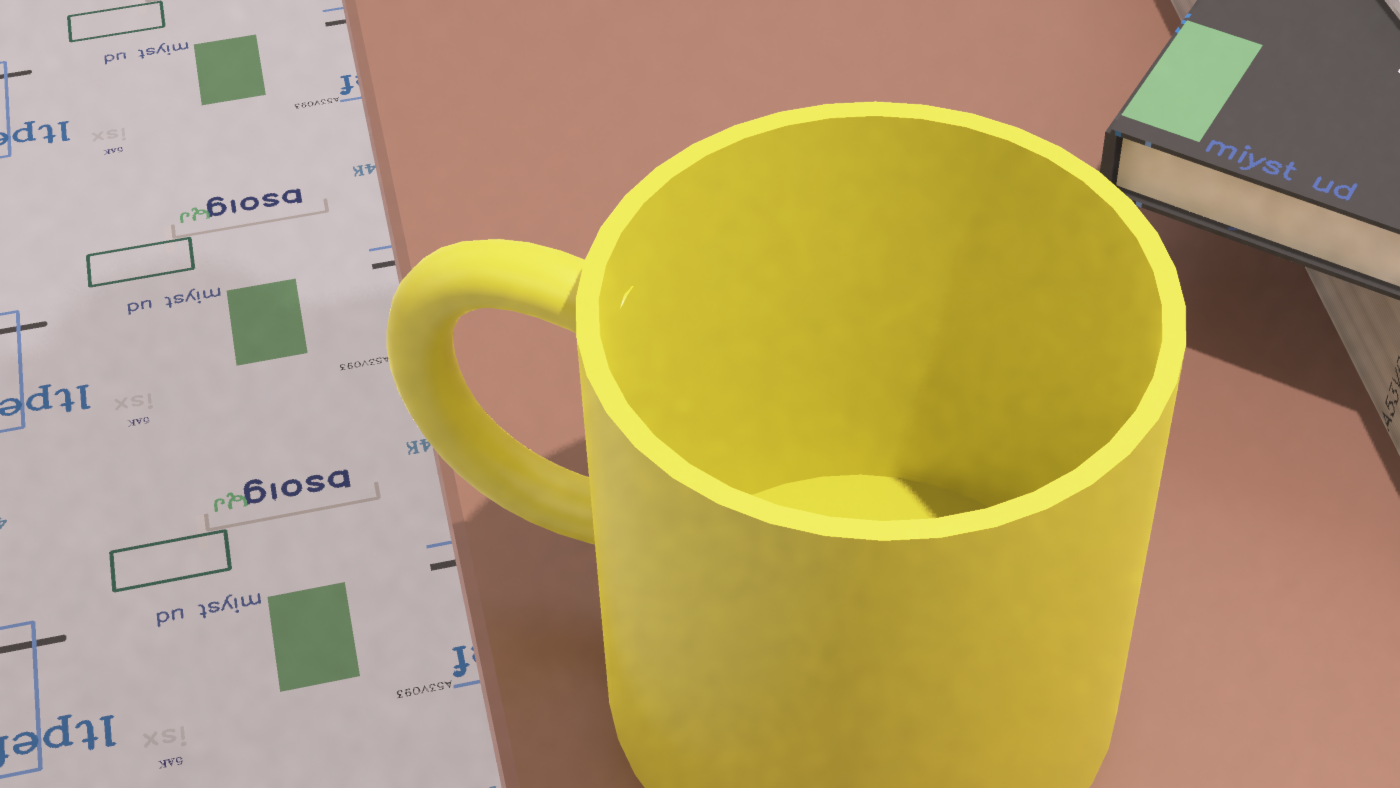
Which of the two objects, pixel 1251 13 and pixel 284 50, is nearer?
pixel 1251 13

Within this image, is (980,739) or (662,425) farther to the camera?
(662,425)

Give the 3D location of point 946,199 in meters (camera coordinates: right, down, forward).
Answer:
(0.036, -0.028, 0.345)

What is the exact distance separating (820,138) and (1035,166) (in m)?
0.031

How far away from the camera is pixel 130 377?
160.0cm

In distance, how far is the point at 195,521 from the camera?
151.5 centimetres

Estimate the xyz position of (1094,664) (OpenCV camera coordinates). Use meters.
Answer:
(0.054, 0.037, 0.326)

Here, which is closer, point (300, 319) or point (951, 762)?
point (951, 762)

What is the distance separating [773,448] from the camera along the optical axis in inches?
15.18

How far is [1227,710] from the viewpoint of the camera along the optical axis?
0.366 meters

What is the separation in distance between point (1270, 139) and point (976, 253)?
0.067 m

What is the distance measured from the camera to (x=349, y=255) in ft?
5.492

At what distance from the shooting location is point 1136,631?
14.83 inches

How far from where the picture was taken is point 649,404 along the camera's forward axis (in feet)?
1.160

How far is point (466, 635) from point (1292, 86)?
3.608 ft

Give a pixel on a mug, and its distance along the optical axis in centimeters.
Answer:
(852, 392), 37.9 centimeters

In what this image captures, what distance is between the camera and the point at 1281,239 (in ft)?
1.277

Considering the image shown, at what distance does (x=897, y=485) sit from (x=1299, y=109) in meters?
0.090
